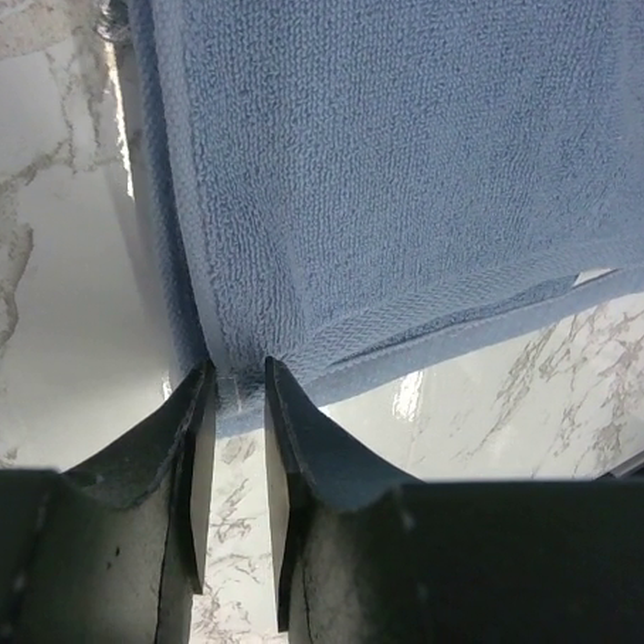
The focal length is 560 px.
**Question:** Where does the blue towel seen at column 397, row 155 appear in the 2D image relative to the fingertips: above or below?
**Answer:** The blue towel seen at column 397, row 155 appears above the fingertips in the 2D image.

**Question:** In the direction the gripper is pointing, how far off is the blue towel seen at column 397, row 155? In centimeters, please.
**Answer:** About 4.4 cm.

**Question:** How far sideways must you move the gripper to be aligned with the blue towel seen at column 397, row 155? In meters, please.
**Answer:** It comes to 0.043 m to the right.

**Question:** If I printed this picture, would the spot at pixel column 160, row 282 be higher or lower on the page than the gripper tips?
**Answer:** The spot at pixel column 160, row 282 is higher in the picture.

